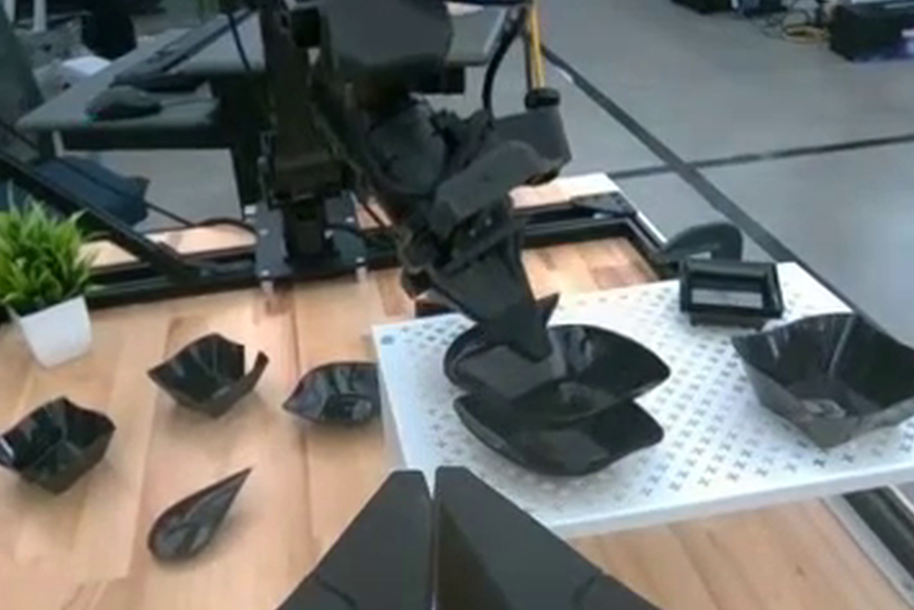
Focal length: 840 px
[request] How wide does the small square black dish located at (838,377) measure?
[reply] 0.092 metres
[request] How far is the small square black dish located at (838,377) from me, looking through this camera?
[reply] 0.481 metres
